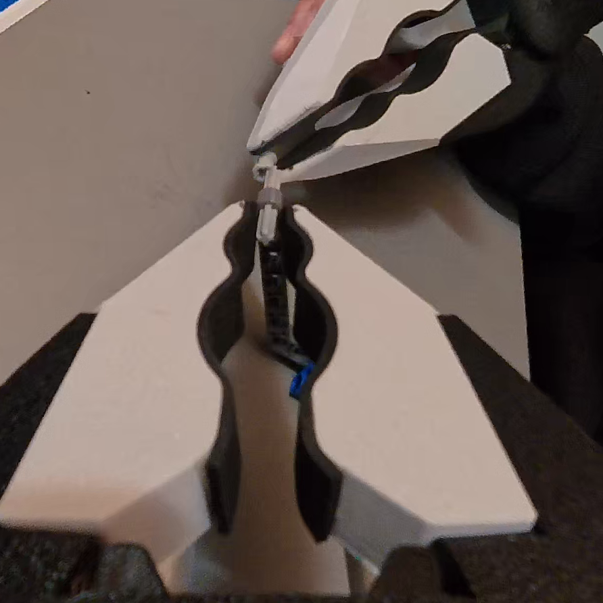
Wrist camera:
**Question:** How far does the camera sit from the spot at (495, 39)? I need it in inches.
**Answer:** roughly 7.9 inches

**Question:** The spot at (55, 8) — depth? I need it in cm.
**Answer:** roughly 18.1 centimetres

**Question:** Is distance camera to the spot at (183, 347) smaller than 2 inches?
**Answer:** no

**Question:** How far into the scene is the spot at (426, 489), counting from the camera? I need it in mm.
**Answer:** roughly 71 millimetres

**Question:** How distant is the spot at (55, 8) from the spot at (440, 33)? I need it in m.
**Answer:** roughly 0.148 metres

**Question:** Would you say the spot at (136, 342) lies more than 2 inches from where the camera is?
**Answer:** yes

